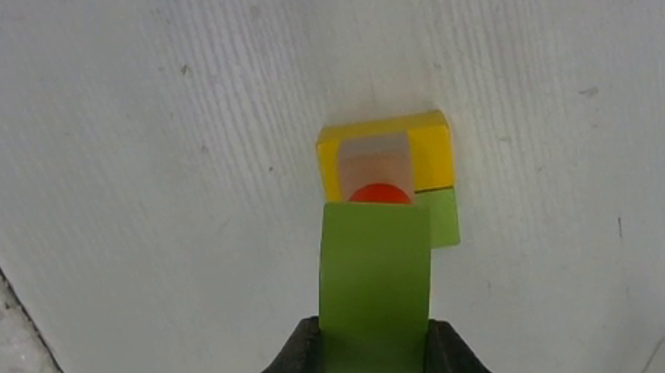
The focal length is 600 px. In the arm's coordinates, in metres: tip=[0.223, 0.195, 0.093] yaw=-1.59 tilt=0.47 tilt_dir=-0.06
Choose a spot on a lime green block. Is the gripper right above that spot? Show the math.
Lime green block: at (374, 290)
Going straight down, the gripper lands at: (379, 317)
Gap right in the picture ~ -0.001 m
Gap up in the picture ~ 0.015 m
Picture right, in the arm's axes = (cos(yaw), sin(yaw)) = (cos(-1.59), sin(-1.59)) = (-0.019, -1.000)
Picture up, in the arm's axes = (-sin(yaw), cos(yaw)) = (1.000, -0.019)
Move = gap right * picture right + gap up * picture up = -0.001 * (-0.019, -1.000) + 0.015 * (1.000, -0.019) = (0.015, 0.001) m
New position = tip + move = (0.223, 0.195) + (0.015, 0.001) = (0.238, 0.196) m
Distance to move = sqrt(0.015**2 + 0.001**2) = 0.015 m
Lined up (within 0.02 m)? 0.015 < 0.02, so yes
